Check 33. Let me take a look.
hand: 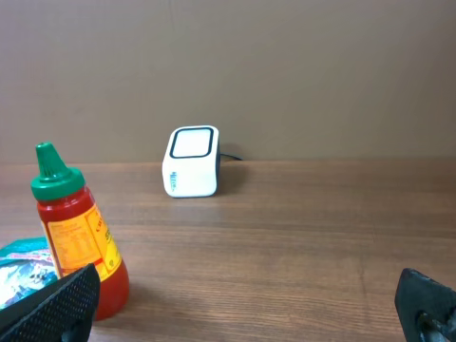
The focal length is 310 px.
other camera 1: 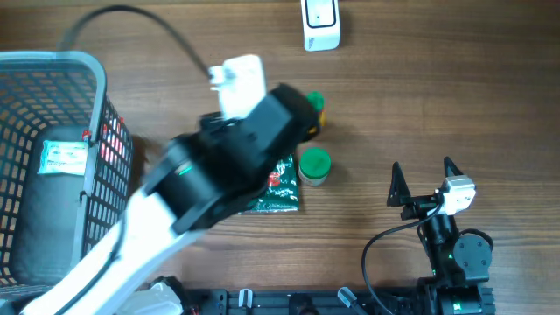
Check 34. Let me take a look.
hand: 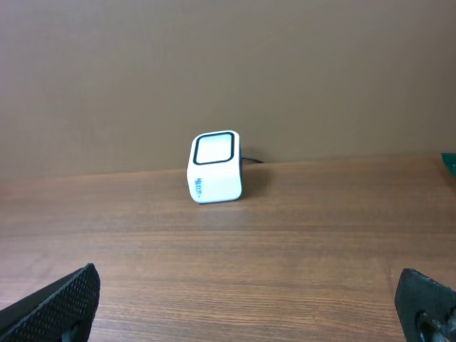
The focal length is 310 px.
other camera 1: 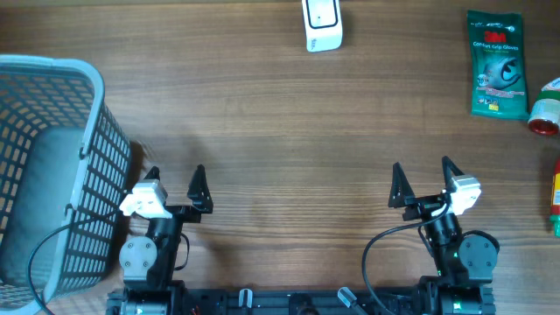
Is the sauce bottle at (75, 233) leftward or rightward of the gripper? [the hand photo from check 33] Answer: Left
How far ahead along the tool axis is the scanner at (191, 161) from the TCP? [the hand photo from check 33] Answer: Around 0.388m
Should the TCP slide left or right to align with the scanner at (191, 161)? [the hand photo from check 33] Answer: Left
